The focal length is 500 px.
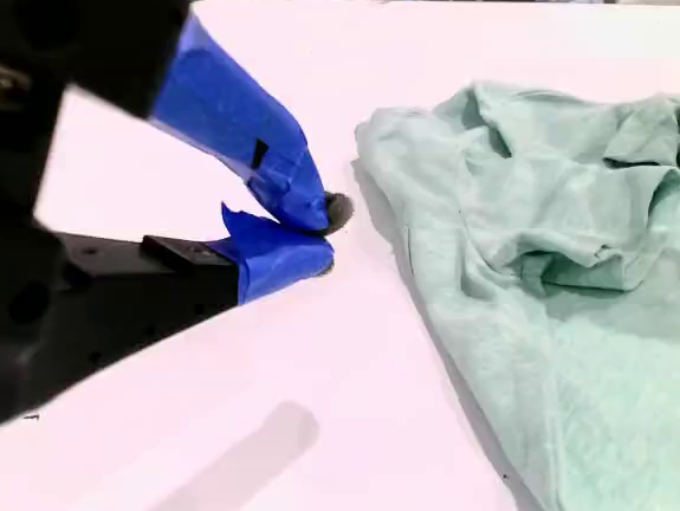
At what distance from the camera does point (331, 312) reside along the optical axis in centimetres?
16.9

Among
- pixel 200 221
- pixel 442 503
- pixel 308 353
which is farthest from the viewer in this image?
pixel 200 221

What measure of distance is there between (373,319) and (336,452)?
49mm

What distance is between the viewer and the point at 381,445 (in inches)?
4.89

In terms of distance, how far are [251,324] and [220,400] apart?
0.032 meters

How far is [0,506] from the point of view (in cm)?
13.2

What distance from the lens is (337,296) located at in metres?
0.175

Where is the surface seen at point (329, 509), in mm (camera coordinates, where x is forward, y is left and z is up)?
(114, 2, -61)

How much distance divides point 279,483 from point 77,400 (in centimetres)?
7.3

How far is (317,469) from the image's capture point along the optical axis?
0.122 metres

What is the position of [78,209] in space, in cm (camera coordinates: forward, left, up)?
(26.8, 12.9, 2.5)

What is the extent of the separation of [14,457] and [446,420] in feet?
0.374

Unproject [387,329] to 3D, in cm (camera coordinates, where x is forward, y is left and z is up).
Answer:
(15.7, -1.5, -2.5)

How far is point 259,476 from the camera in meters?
0.124

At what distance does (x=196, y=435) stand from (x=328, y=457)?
0.037 m

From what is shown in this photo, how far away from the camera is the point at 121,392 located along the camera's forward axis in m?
0.157

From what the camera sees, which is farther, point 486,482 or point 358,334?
point 358,334

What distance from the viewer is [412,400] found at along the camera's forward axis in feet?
0.437

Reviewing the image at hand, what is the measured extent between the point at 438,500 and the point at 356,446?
2.4cm

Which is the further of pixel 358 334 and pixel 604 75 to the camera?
pixel 604 75

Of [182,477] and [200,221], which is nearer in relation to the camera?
[182,477]

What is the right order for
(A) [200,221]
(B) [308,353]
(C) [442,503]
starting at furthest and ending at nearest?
(A) [200,221] → (B) [308,353] → (C) [442,503]

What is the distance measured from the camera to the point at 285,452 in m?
0.128
